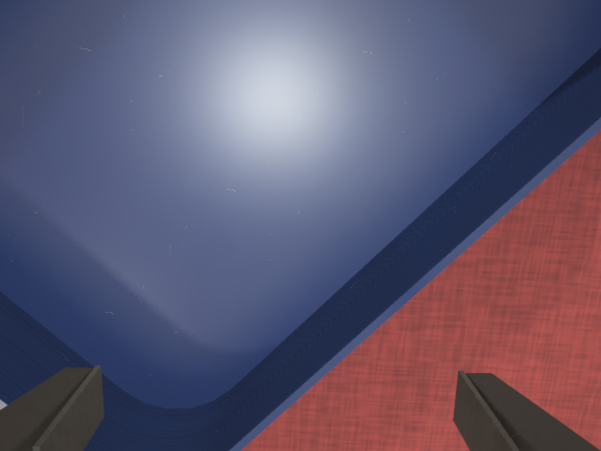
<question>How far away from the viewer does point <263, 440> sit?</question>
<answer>18.1 cm</answer>
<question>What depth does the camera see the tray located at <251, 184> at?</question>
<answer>15.5 cm</answer>
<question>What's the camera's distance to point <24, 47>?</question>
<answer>14.3 cm</answer>
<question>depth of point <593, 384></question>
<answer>18.1 cm</answer>
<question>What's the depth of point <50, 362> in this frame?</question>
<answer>15.5 cm</answer>
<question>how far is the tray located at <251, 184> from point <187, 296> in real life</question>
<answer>4.3 cm</answer>
